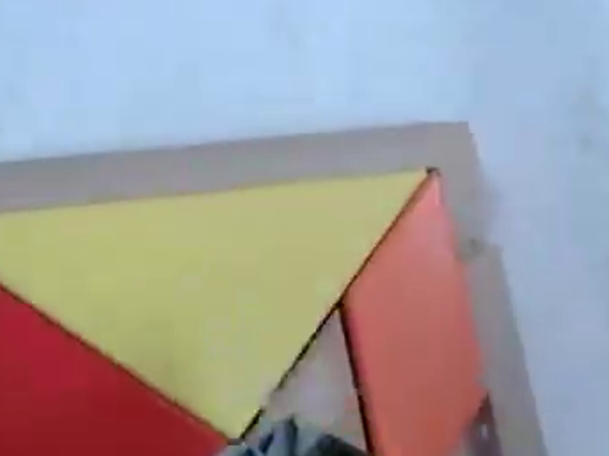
which is deeper the point at (276, 43) or the point at (288, 384)
Answer: The point at (276, 43).
Camera-to-yellow triangle at (176, 277) range (centimetres)?
Answer: 14.6 cm.
Let me know the depth of the point at (329, 157). Use centimetres.
Answer: 15.8 cm.
Checking: how far is the yellow triangle at (176, 277) from the point at (196, 329) (centimetres)?
Answer: 1.0 cm.
How far from the camera would you say the point at (563, 169) is (centimetres)?
Answer: 17.8 cm.
Please report the distance between the lens and the point at (121, 261). Use centimetres.
Answer: 14.6 cm.
distance camera the point at (196, 329)
Use centimetres.
Answer: 14.4 cm.
